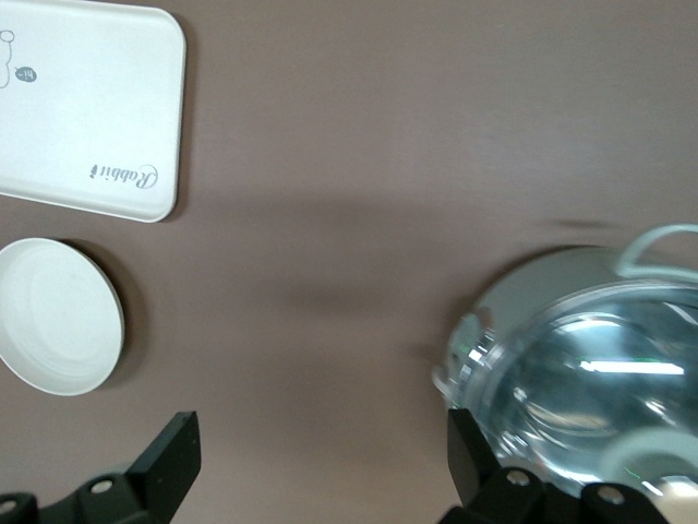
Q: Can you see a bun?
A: No.
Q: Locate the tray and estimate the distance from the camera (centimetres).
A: (87, 104), 46.9cm
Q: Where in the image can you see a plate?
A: (58, 317)
